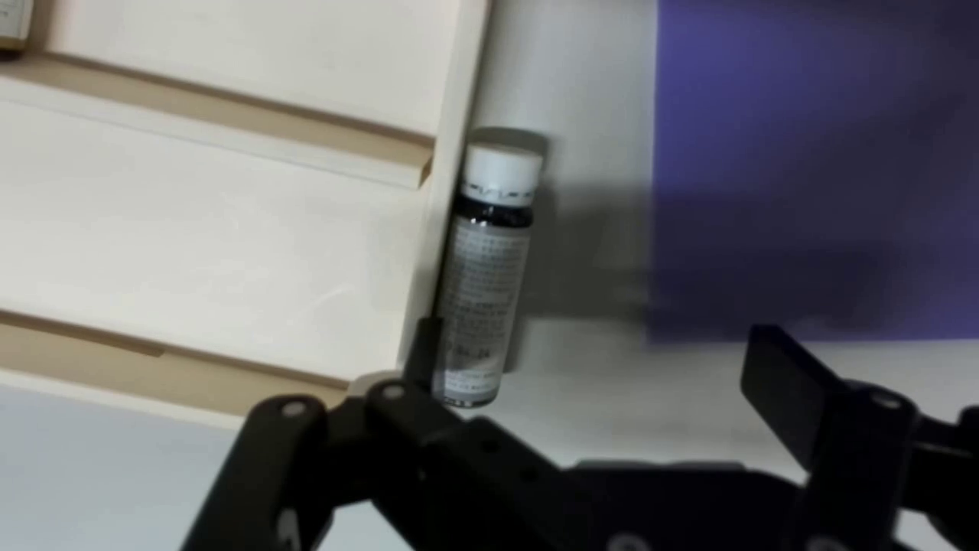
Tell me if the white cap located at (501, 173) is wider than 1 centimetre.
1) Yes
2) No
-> 1)
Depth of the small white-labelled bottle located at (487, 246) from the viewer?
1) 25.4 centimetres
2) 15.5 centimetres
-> 2)
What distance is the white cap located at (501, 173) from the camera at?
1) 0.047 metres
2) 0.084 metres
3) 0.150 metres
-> 3)
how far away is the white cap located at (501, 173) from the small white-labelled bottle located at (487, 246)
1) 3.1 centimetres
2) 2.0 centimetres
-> 2)
